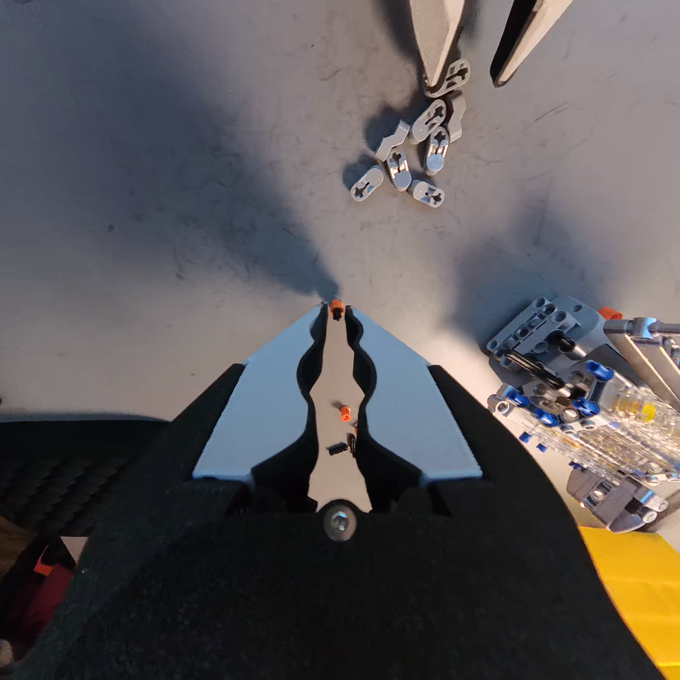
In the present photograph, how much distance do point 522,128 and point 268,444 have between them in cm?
15.6

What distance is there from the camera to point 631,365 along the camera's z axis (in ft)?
0.43

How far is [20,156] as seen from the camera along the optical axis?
11.8cm

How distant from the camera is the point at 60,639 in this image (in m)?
0.04

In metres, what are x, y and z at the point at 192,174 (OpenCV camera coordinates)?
(-0.064, -0.072, 0.124)

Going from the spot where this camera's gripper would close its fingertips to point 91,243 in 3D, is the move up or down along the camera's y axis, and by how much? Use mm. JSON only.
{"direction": "up", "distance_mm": 32}

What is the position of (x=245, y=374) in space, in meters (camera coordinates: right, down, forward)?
(-0.030, 0.011, 0.092)

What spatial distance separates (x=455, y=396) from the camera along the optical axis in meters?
0.08

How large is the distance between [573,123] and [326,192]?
0.351ft

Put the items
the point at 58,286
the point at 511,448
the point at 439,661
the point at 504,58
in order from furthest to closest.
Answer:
the point at 58,286, the point at 504,58, the point at 511,448, the point at 439,661

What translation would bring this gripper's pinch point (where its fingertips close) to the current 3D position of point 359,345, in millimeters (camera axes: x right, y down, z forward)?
(7, 16, -46)

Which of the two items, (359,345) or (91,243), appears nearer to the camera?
(359,345)

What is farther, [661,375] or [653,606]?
[653,606]

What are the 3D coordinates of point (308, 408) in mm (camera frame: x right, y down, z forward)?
(-9, 19, 80)

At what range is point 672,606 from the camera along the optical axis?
24.7 centimetres

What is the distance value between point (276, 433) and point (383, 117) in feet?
0.42

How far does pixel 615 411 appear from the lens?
11.9cm

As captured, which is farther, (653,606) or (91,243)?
(653,606)

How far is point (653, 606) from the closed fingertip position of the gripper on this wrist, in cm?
37.0

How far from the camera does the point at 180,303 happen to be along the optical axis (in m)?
0.16

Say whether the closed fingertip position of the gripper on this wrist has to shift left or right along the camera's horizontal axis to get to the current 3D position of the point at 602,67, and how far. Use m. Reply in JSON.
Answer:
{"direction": "right", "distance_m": 0.101}

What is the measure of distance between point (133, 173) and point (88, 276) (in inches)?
2.39

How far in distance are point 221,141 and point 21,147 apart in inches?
3.18

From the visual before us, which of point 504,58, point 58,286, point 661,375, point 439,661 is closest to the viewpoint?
point 439,661

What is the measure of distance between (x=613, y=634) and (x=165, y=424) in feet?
0.75

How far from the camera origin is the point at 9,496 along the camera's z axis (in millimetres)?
211

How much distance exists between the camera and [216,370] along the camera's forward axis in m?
0.18
